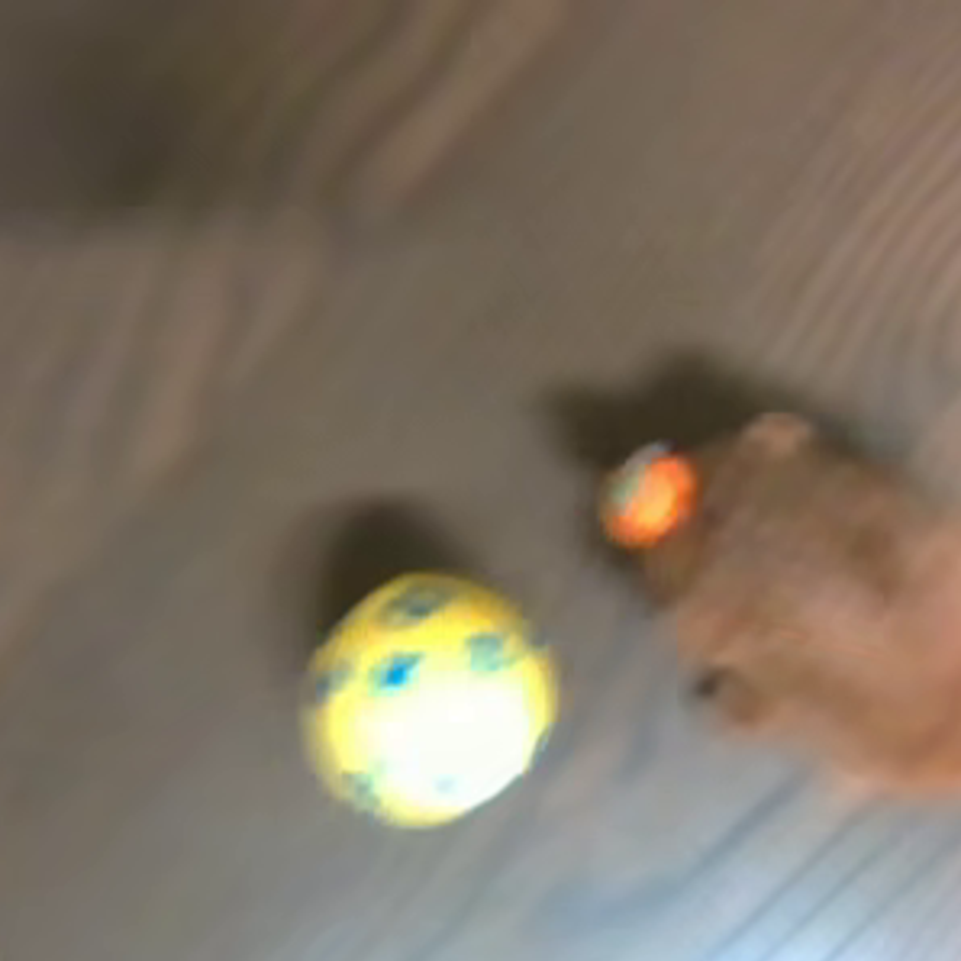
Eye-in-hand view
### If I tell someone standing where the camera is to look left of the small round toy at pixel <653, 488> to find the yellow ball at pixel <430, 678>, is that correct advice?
Yes.

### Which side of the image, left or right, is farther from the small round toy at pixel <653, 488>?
Left.

